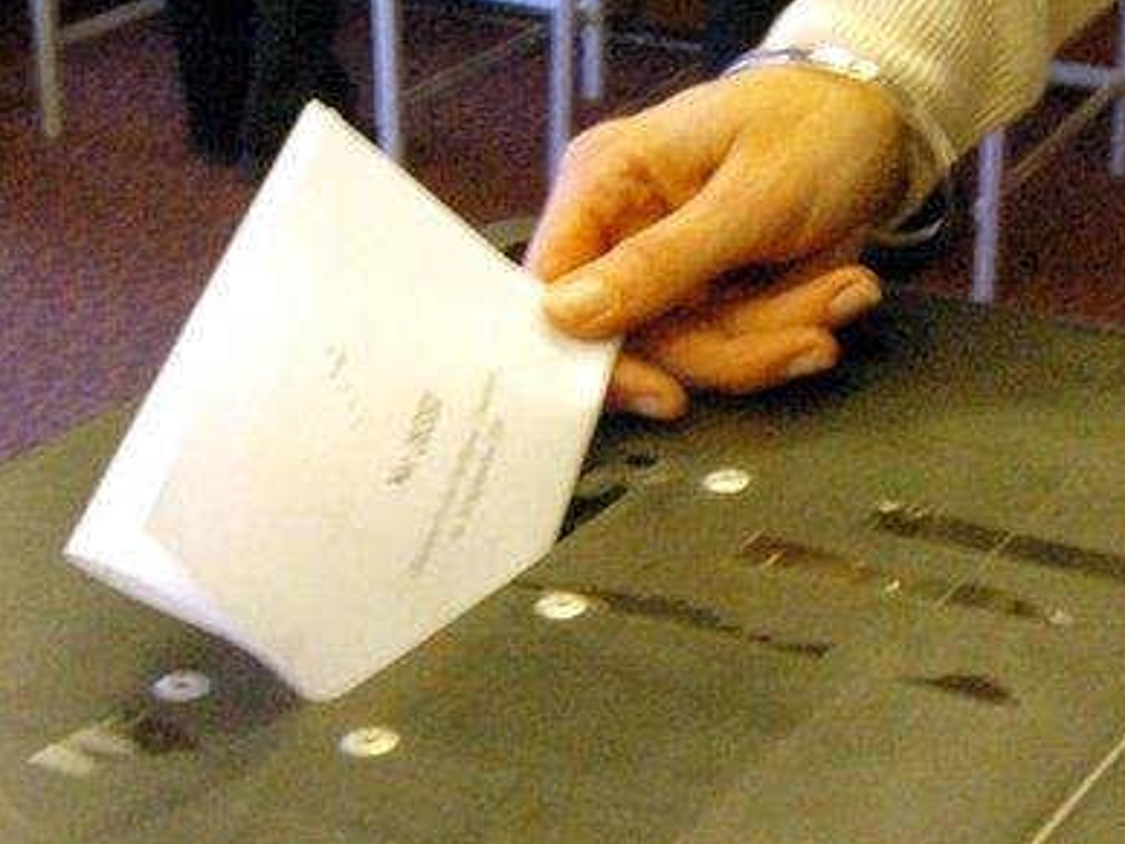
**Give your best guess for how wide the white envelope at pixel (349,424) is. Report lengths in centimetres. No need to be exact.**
Roughly 11 centimetres

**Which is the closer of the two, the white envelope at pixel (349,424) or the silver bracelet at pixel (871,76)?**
The white envelope

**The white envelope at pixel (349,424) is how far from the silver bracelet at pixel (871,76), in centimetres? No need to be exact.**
Roughly 29 centimetres

